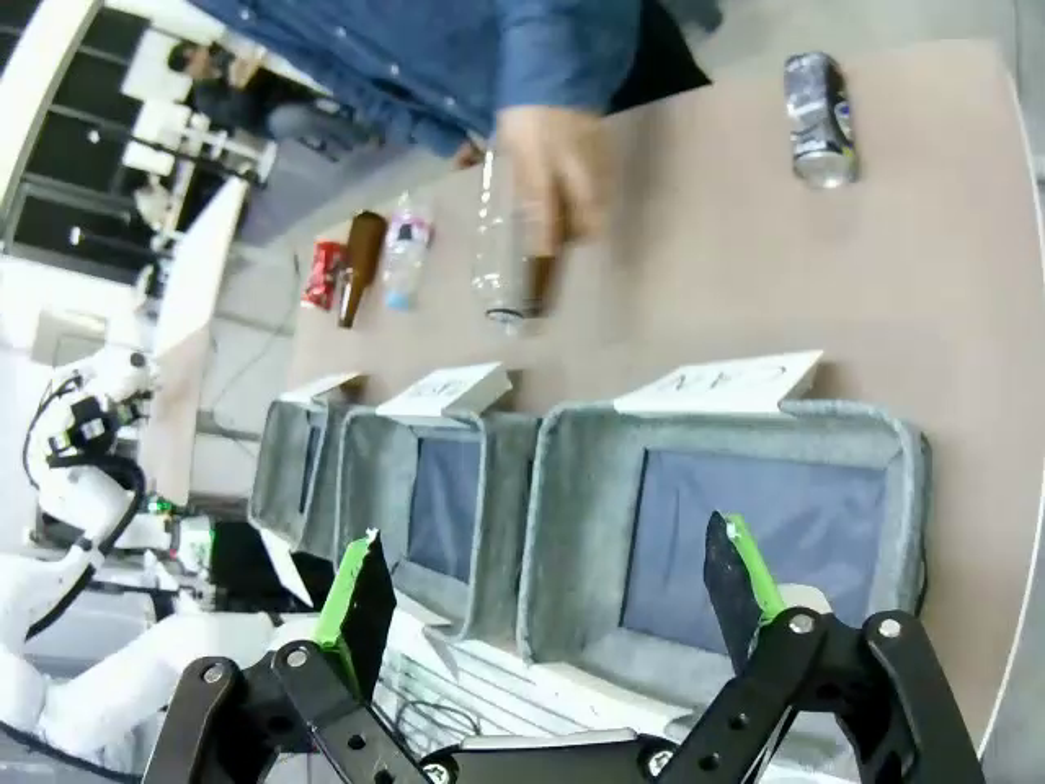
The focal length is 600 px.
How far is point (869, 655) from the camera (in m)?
0.087
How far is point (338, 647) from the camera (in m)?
0.106
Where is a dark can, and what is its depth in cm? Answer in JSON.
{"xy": [813, 82], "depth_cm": 39.6}
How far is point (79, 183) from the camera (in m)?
4.029
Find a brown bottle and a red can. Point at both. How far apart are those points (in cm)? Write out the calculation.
Brown bottle: pixel (368, 229), depth ~ 92.6 cm
Red can: pixel (329, 257), depth ~ 102.5 cm
Offset in the image plane ~ 10.1 cm
Depth offset = 102.5 - 92.6 = 9.9 cm
Distance = sqrt(offset in the image plane**2 + depth offset**2) = sqrt(10.1**2 + 9.9**2) = 14.1 cm
